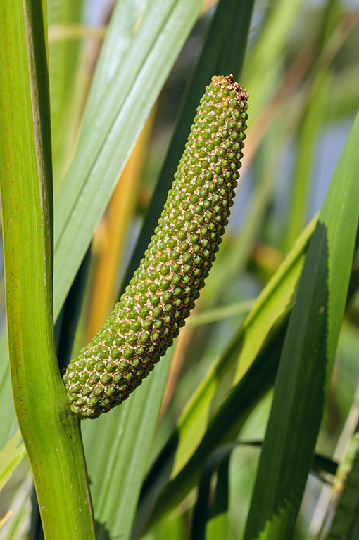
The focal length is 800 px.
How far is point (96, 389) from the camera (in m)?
0.141
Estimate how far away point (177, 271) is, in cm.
14.4
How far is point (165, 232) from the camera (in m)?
0.146
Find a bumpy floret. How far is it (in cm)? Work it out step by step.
Pixel: (167, 258)
Edges: (94, 415), (243, 92)
Span in pixels = √((243 - 94)² + (415 - 92)²) = 356 px
Physical span ≈ 6.4 cm
Distance = focal length × physical span / span in pixels = 800 × 6.4 / 356 = 14.4 cm
